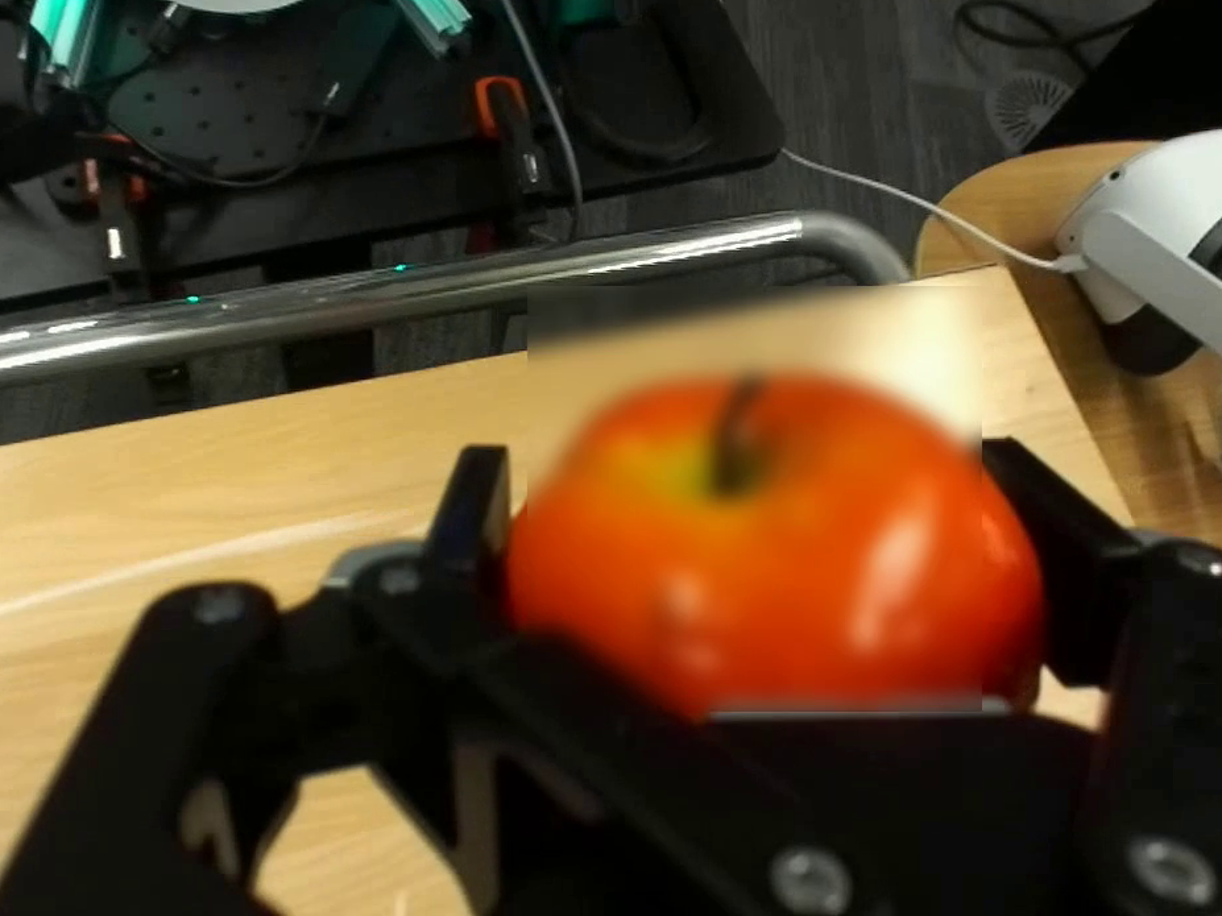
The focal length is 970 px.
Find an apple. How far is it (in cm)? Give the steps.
Location: (773, 548)
Edge pixels: (506, 557), (1025, 534)
Size in pixels = sqrt((1025 - 506)**2 + (557 - 534)**2) = 520 px
Actual size ~ 7.3 cm
Distance from the camera = focal length * actual size / size in pixels = 970 * 7.3 / 520 = 13.6 cm
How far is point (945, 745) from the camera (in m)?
0.091
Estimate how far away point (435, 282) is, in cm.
43.8
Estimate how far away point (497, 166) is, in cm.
60.9
